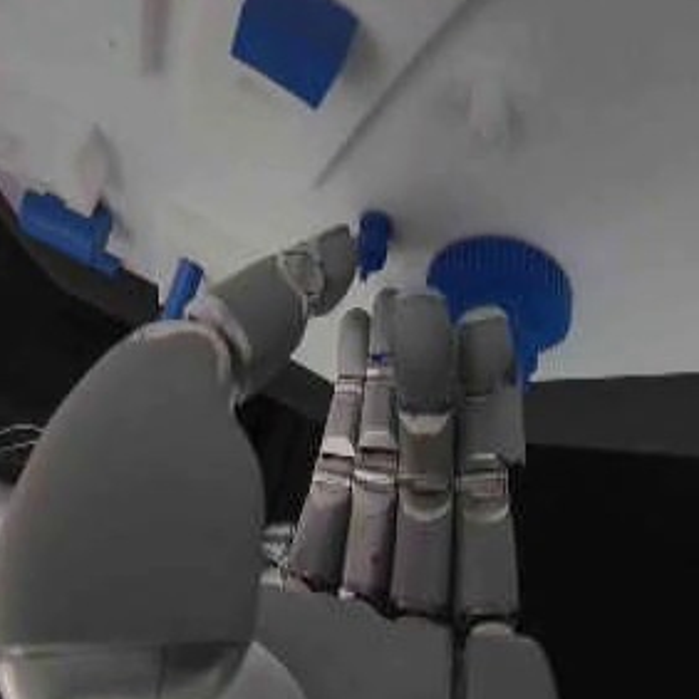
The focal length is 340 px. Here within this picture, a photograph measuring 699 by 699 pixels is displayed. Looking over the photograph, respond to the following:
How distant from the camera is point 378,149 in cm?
10.8

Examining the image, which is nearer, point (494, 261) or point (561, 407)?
point (494, 261)

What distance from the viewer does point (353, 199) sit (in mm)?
131

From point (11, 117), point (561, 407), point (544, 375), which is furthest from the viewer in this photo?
point (561, 407)

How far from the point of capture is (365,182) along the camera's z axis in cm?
12.2

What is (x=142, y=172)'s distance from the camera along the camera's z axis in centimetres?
13.9

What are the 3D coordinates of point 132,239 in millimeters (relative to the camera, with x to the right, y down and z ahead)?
(-151, -68, 207)

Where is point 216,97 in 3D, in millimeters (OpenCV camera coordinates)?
(-40, -68, 95)

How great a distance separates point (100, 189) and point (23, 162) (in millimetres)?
50

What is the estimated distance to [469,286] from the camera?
0.14 metres

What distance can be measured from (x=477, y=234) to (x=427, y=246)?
0.075 feet

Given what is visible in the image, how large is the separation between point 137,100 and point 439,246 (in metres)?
0.13

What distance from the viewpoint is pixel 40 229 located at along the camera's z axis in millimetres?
152

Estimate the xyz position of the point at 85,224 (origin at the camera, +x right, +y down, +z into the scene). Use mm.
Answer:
(-158, -68, 163)

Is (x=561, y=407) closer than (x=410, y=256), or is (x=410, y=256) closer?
(x=410, y=256)

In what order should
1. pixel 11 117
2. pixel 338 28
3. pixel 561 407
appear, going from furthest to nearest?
pixel 561 407 > pixel 11 117 > pixel 338 28

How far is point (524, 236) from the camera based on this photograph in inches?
4.66

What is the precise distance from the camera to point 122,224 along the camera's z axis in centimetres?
19.1

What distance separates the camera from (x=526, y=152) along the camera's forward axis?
9.0 centimetres

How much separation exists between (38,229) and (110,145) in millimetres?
89

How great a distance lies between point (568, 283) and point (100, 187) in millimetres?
237

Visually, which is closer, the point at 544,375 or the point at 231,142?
the point at 231,142

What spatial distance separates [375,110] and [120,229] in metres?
0.20
